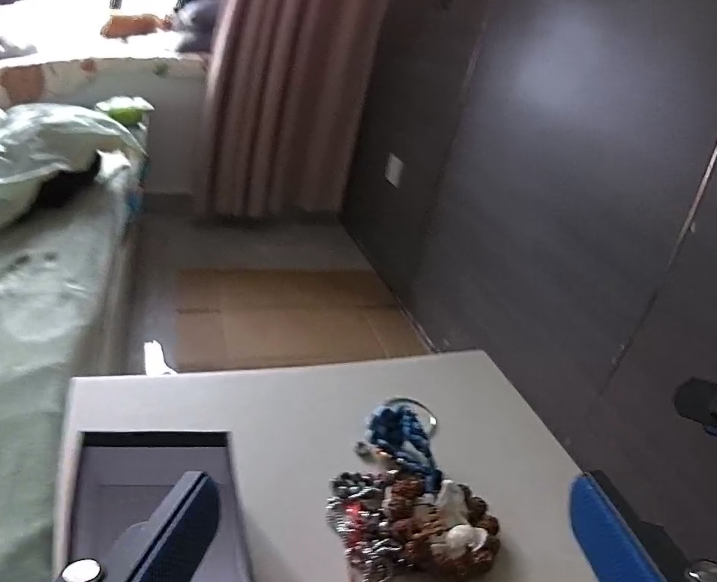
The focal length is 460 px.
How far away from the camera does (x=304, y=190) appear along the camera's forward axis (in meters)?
1.823

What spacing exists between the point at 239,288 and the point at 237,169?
0.509 meters

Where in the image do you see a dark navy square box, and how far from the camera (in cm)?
(118, 505), 23.5 cm

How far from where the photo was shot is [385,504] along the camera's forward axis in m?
0.303

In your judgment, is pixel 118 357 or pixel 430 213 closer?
pixel 118 357

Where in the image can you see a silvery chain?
(361, 544)

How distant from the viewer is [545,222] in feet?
2.928

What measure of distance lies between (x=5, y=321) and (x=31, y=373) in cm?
11.0

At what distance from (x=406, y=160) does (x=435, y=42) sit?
405 mm

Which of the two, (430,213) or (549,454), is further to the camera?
(430,213)

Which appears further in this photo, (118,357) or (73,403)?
(118,357)

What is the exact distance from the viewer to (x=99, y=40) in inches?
67.22

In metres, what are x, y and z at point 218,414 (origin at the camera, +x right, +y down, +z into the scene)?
(-0.120, 0.102, 0.371)

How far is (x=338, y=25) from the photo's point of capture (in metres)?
1.499

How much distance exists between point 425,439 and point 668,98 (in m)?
0.695

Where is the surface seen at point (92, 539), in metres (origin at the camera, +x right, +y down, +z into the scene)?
(-0.159, 0.138, 0.207)

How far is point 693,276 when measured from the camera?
578mm

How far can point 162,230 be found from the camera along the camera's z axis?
5.393 feet

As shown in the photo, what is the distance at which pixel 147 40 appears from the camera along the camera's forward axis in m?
1.786
